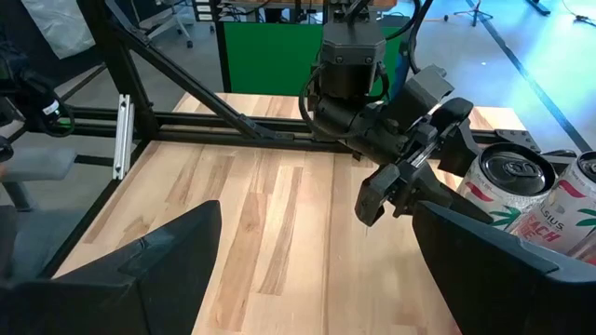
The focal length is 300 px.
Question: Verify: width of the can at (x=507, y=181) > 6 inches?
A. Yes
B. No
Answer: B. No

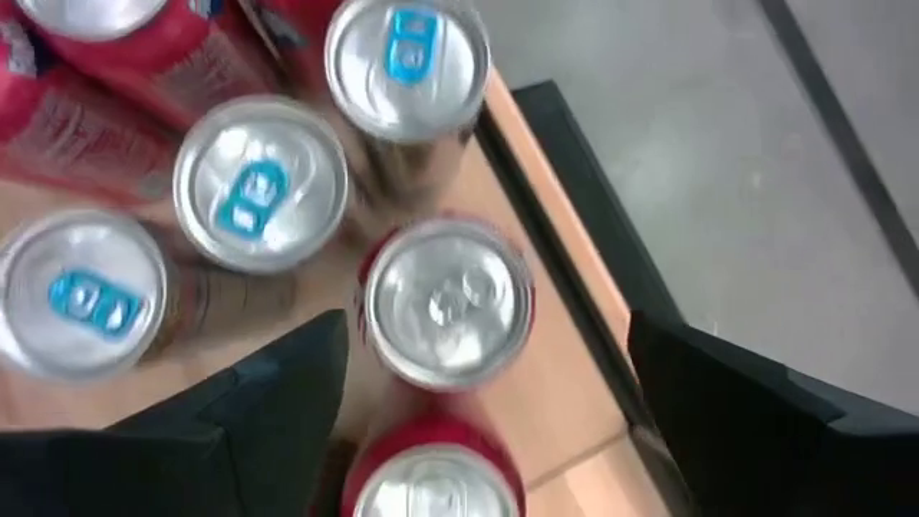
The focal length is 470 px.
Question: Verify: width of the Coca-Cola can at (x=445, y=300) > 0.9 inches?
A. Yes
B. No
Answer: A. Yes

